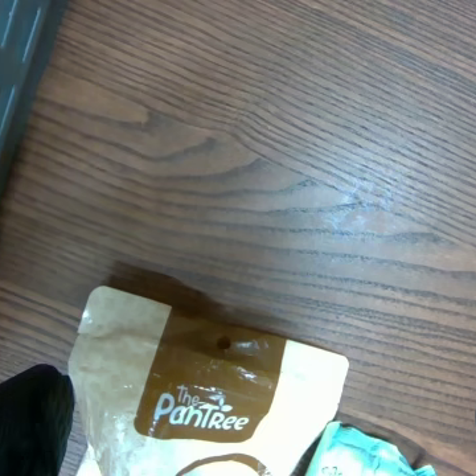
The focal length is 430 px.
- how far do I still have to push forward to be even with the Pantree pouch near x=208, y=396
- 0.097 meters
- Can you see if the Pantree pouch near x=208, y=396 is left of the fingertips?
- Yes
